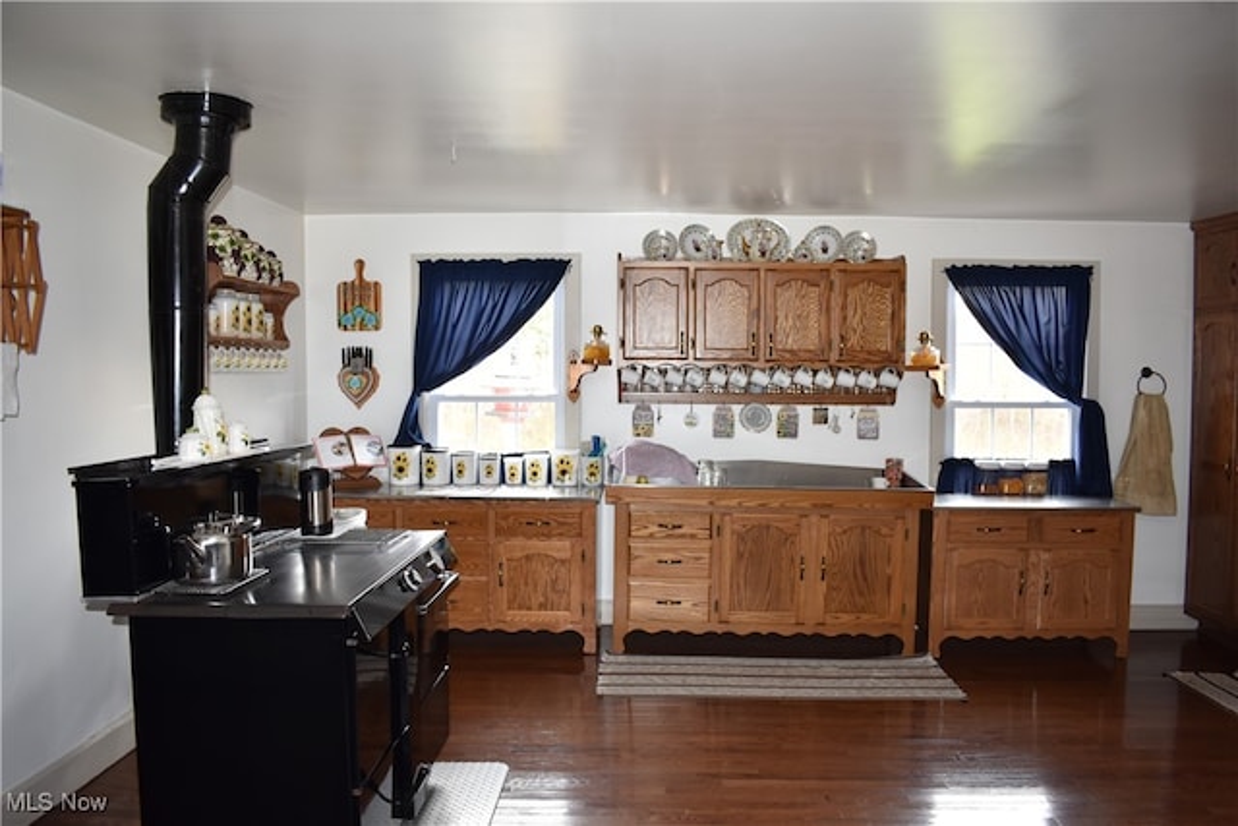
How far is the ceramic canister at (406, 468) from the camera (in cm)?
512.5
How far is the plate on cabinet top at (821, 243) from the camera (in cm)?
507.8
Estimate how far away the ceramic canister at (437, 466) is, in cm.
518.0
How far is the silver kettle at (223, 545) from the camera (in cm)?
269.3
